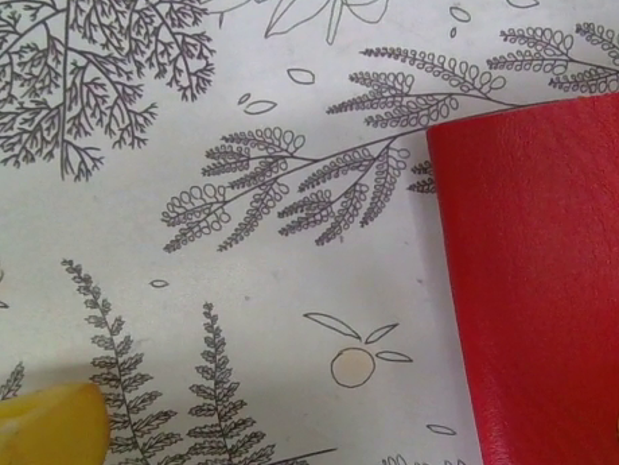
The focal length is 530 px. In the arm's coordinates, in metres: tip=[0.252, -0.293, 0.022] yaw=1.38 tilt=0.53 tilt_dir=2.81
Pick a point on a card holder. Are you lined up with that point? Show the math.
Card holder: at (595, 266)
Going straight down, the gripper lands at: (363, 391)
Offset right in the picture ≈ 0.040 m
Offset up in the picture ≈ 0.024 m
Picture right, in the arm's axes = (cos(yaw), sin(yaw)) = (cos(1.38), sin(1.38)) = (0.190, 0.982)
Picture up, in the arm's axes = (-sin(yaw), cos(yaw)) = (-0.982, 0.190)
Move = offset right × picture right + offset up × picture up = 0.040 × (0.190, 0.982) + 0.024 × (-0.982, 0.190) = (-0.016, 0.044) m
New position = tip + move = (0.252, -0.293) + (-0.016, 0.044) = (0.236, -0.249) m
Length of the move = √((-0.016)² + 0.044²) = 0.047 m
Lined up (within 0.02 m)? 0.047 ≥ 0.02, so no
